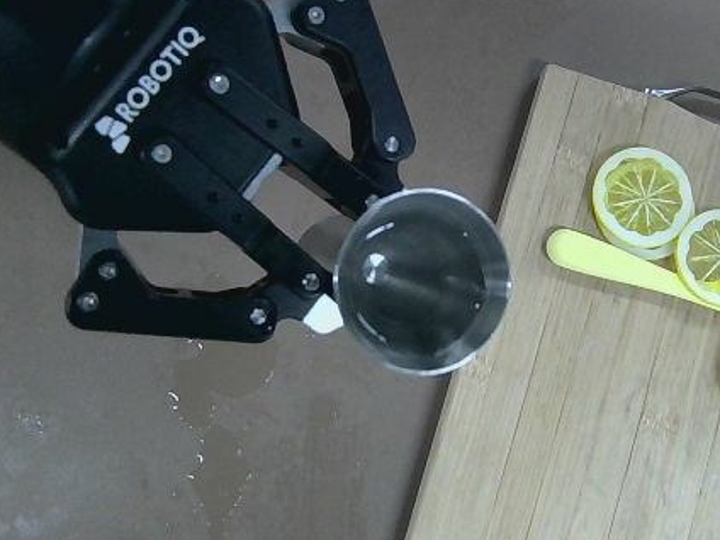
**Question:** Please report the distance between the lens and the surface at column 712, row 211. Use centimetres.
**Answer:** About 44.2 centimetres.

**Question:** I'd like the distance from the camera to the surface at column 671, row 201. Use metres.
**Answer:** About 0.441 metres.

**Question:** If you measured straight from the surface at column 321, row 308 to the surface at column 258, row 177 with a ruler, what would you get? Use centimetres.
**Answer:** About 4.5 centimetres.

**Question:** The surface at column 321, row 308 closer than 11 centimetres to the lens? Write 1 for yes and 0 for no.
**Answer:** 0

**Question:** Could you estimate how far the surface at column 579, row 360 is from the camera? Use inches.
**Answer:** About 17.3 inches.

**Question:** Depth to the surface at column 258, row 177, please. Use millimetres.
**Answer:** About 237 millimetres.

